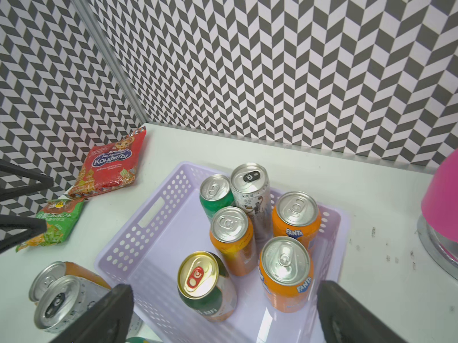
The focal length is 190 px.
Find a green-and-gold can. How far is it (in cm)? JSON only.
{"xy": [207, 289], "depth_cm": 22.8}
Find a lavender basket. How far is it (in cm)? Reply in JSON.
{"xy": [165, 231], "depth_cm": 42.5}
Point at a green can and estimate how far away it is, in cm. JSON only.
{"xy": [216, 194], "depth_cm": 31.1}
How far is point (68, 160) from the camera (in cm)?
64.1
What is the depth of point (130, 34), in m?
0.56
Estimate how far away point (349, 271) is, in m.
0.30
